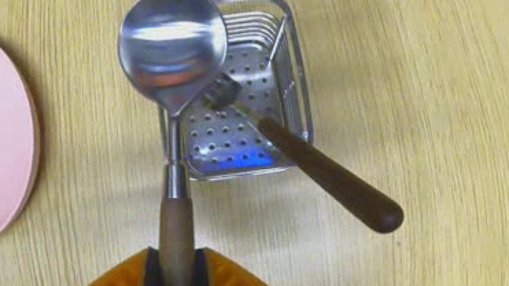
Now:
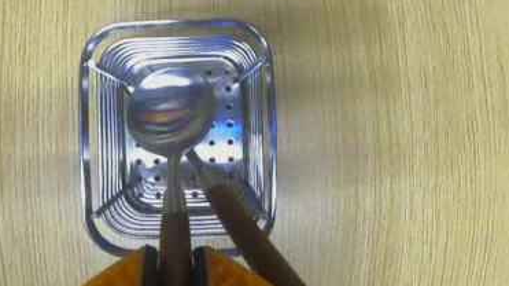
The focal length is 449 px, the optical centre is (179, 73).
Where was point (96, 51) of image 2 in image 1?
hidden
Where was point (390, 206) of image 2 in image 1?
[416, 158]
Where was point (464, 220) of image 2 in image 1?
[486, 166]
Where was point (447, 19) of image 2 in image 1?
out of view
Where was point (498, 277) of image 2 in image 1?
out of view
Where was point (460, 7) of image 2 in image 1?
out of view
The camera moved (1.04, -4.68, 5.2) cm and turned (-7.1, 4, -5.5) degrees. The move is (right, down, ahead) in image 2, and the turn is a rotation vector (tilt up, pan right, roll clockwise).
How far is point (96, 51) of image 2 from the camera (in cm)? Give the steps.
Same point in image 1: hidden, so can't triangulate
Depth by eye ~ 26.9 cm
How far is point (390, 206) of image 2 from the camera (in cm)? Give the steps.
Same point in image 1: (416, 158)
Lens distortion: too large to triangulate
Depth by eye ~ 24.3 cm
